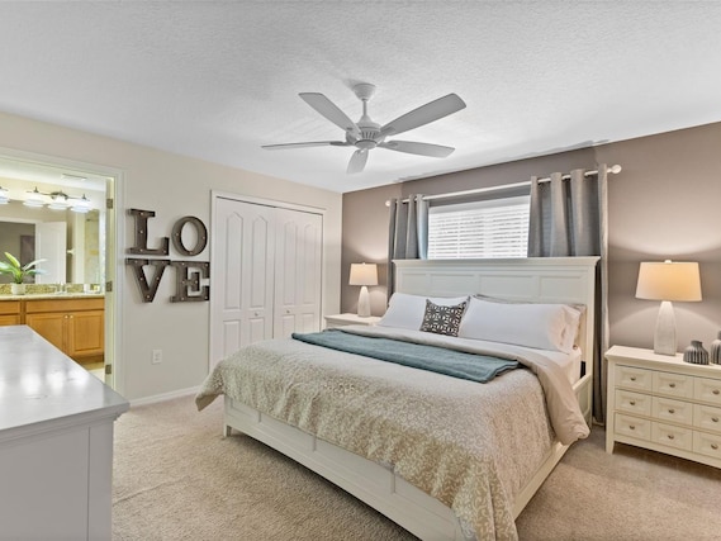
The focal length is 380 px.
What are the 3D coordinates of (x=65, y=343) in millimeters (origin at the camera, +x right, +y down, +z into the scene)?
(-3680, 918, 4745)

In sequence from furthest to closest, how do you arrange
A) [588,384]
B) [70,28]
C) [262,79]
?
1. [588,384]
2. [262,79]
3. [70,28]

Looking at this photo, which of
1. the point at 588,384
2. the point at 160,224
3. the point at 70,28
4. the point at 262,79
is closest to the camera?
the point at 70,28

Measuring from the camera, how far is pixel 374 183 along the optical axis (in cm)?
481

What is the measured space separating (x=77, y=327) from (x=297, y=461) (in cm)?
404

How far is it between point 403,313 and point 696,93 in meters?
2.68

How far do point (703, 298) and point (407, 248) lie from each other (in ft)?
8.65

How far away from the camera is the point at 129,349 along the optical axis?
346cm

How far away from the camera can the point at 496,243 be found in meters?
3.89

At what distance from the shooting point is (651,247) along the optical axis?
297 centimetres

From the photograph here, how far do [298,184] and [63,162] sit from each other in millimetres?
2402

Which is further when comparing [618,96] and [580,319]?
[580,319]

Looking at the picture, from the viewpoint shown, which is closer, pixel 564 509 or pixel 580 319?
pixel 564 509

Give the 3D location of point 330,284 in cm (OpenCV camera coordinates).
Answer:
(-43, 20, 531)

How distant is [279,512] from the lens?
2.02 meters

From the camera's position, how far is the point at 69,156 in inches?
123

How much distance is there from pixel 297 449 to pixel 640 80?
301cm

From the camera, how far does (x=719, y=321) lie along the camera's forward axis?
2.69m

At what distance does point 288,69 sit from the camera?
2.14 m

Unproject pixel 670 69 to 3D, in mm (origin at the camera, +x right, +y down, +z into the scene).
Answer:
(1702, -1104, 2044)

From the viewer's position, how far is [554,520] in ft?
6.37

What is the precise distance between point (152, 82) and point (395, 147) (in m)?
1.57

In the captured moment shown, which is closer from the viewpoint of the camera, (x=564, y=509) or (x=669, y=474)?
(x=564, y=509)
